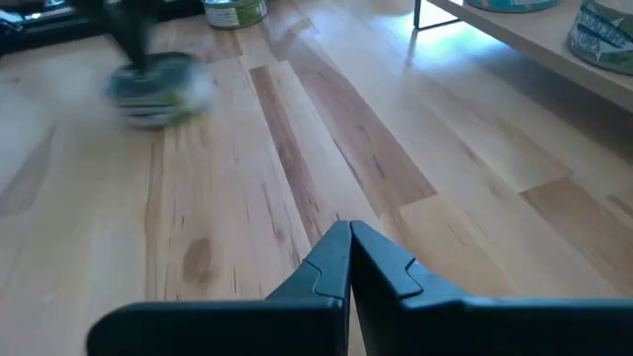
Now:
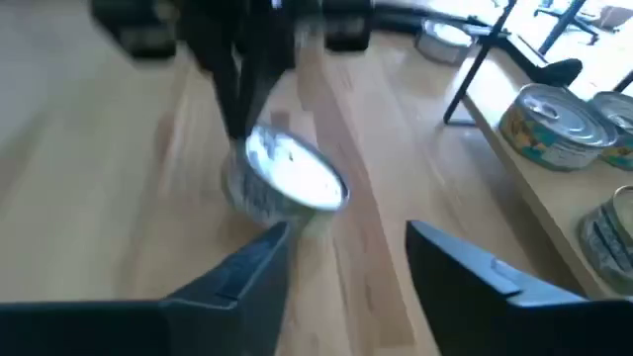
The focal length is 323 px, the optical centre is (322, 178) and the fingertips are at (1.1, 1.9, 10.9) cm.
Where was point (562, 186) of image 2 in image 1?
[544, 22]
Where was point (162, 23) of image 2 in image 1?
out of view
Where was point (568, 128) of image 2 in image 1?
out of view
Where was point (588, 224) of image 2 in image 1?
[574, 30]
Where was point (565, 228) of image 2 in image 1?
[557, 48]
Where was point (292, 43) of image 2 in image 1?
out of view
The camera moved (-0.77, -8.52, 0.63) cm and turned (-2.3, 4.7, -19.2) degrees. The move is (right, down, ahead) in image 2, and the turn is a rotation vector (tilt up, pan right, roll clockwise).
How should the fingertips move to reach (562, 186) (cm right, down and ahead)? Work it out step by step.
In image 1: (544, 22)
Lens distortion: small
With the camera's turn undone = (544, 22) rotated by (2.3, -4.7, 19.2) degrees = (549, 90)
Parallax in y = 90 - 186 = -96 px
Pixels from centre = 90 - 178 = -88 px
Depth = (focal length × move down - pixels from centre × move ahead) / parallax = (323 × (-8.52) - (-88) × 0.63) / (-96) = (-2751.96 - (-55.44)) / (-96) = -2696.52 / (-96) = 28.1 cm
Right of the camera ≈ 21.2 cm
Down from the camera ≈ 0.7 cm
From the fingertips = (right, down, depth) - fingertips = (21.2, 0.7, 28.1) - (1.1, 1.9, 10.9) = (20.1, -1.2, 17.2) cm
Would closing now pinch that exact spot? no
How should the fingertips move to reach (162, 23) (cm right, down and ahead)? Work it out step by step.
In image 1: out of view, so can't triangulate
Depth by eye ≈ 21.5 cm
Right of the camera ≈ -10.8 cm
Down from the camera ≈ -10.5 cm
From the fingertips = (right, down, depth) - fingertips = (-10.8, -10.5, 21.5) - (1.1, 1.9, 10.9) = (-11.9, -12.4, 10.6) cm
Would closing now pinch that exact spot? no
